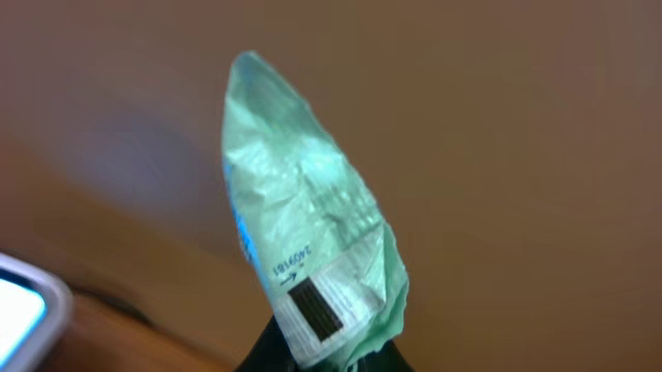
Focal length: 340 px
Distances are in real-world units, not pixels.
How far is the spot at pixel (192, 112) away from the spot at pixel (386, 338)?

Looks like 18.1 cm.

For the log: distance between the spot at pixel (21, 240) and the spot at pixel (168, 357)?

Approximately 15.8 cm.

The spot at pixel (21, 240) is how far from the camera?

It's roughly 27.9 cm from the lens.

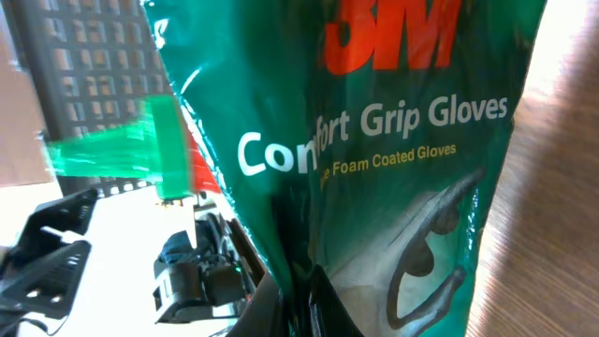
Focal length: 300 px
How far is the spot at pixel (301, 173) away from the spot at pixel (565, 278)?

Looks like 13.8 cm.

For the log: distance between the spot at pixel (32, 214) and the spot at pixel (114, 122)?

Approximately 16.8 cm.

The spot at pixel (32, 214) is how far from the camera?

It's roughly 36.1 cm from the lens.

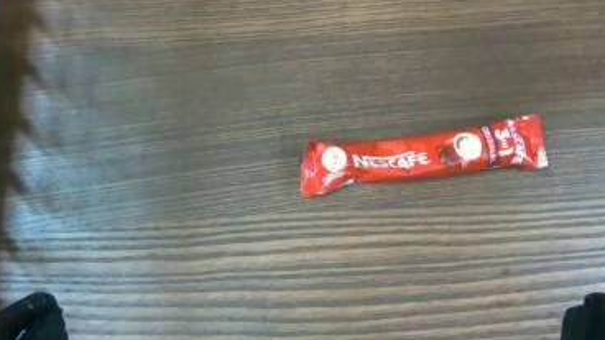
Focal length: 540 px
How far is the spot at pixel (595, 101) away from the spot at pixel (546, 69)?

Looks like 3.8 cm.

For the log: distance between the spot at pixel (530, 260) and the spot at pixel (193, 286)?

Approximately 20.0 cm.

The spot at pixel (193, 286) is how far from the camera?

It's roughly 31.6 cm from the lens.

